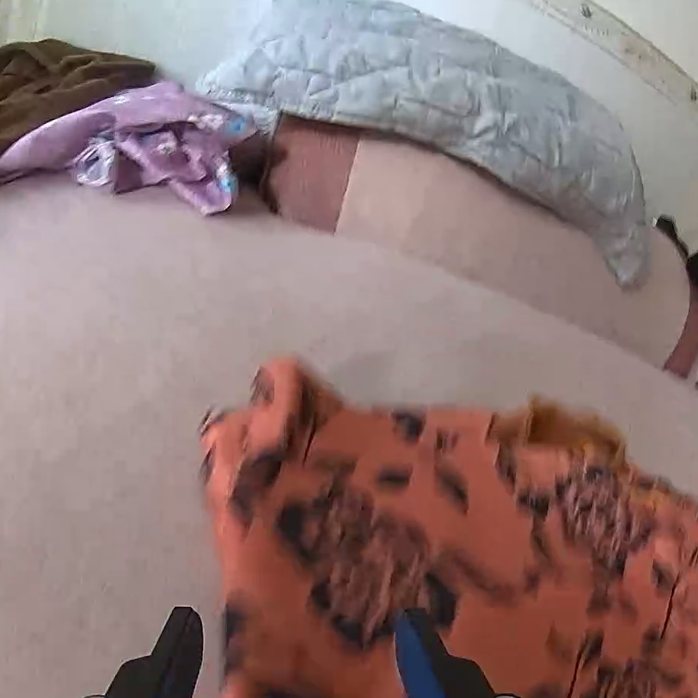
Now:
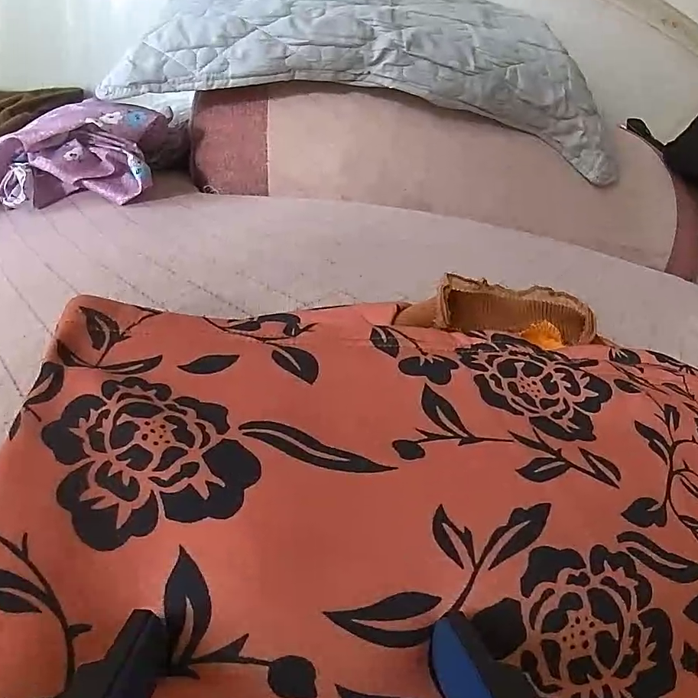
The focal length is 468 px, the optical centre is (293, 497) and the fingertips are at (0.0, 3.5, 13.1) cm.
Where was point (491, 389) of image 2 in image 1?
[565, 525]
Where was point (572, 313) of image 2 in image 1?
[609, 438]
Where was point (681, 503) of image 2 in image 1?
[675, 629]
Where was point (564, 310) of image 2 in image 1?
[604, 434]
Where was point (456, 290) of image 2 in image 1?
[537, 410]
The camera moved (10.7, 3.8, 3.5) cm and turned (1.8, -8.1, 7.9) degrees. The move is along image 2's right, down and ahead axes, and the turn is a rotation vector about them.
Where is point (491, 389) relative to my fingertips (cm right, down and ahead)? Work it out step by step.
In image 1: (565, 525)
Lens distortion: too large to triangulate
Estimated depth ≈ 18.5 cm
Right of the camera ≈ 8.5 cm
Down from the camera ≈ -4.6 cm
Offset = (right, down, depth) - fingertips = (8.5, -4.6, 18.5) - (0.0, 3.5, 13.1) = (8.5, -8.1, 5.4) cm
Between the fingers? no
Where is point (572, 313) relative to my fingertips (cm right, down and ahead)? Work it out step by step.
In image 1: (609, 438)
Lens distortion: too large to triangulate
Estimated depth ≈ 22.8 cm
Right of the camera ≈ 16.7 cm
Down from the camera ≈ -11.0 cm
Offset = (right, down, depth) - fingertips = (16.7, -11.0, 22.8) - (0.0, 3.5, 13.1) = (16.7, -14.5, 9.7) cm
Between the fingers? no
